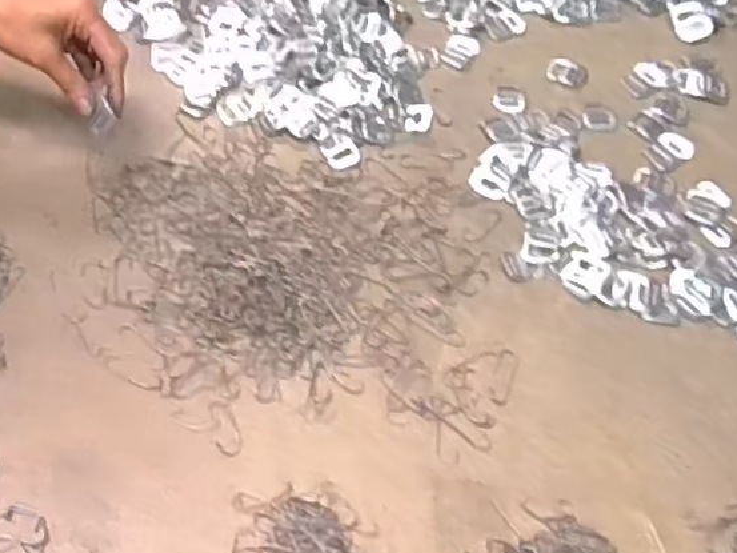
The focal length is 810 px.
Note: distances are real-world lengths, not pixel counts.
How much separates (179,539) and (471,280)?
28.1 centimetres

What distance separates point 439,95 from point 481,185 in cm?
10.1

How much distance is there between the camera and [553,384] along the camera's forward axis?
23.12 inches

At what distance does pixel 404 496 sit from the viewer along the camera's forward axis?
0.53 m

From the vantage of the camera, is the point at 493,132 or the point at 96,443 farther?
the point at 493,132

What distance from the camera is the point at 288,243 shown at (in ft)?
2.01

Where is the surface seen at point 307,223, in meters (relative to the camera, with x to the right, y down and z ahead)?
(-0.048, -0.041, 0.627)

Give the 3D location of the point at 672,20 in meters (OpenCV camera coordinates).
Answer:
(0.272, -0.236, 0.808)

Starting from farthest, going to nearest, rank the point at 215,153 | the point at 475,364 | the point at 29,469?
the point at 215,153 > the point at 475,364 > the point at 29,469

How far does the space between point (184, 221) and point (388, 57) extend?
0.825ft

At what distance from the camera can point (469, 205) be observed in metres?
0.66

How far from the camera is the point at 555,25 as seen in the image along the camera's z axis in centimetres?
79.4

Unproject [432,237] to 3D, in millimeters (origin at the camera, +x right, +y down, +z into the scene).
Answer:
(46, -30, 640)

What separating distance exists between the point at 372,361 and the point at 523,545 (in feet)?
0.48

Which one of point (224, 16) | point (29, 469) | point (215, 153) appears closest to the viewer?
point (29, 469)

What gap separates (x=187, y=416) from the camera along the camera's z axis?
532 mm

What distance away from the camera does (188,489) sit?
19.98 inches

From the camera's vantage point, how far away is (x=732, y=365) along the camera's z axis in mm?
611

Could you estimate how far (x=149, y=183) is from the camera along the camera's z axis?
63.0 cm

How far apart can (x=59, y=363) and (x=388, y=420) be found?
23.0 centimetres

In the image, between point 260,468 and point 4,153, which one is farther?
point 4,153

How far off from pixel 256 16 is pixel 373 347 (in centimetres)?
34.6

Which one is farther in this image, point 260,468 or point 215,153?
point 215,153
